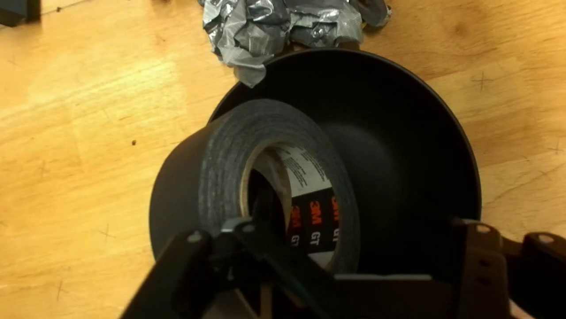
From where the camera sits, does the point at (253, 72) lie nearer than the point at (234, 244)?

no

What's the camera depth reading for the point at (185, 184)? Reply in plain English.

Its depth is about 15.6 cm.

What's the camera depth reading for the point at (15, 122)? Reply in plain English.

30.3 cm from the camera.

How much distance separates the camera from the point at (103, 273)? Reply in plain English.

Around 28.7 cm.

What depth would a depth sensor at the camera report for the point at (105, 125)? Reply in plain English.

Somewhere near 29.1 cm.

What is the Euclidean distance between the point at (105, 125) and the point at (185, 184)? Reply in plain English.

Roughly 18.2 cm.

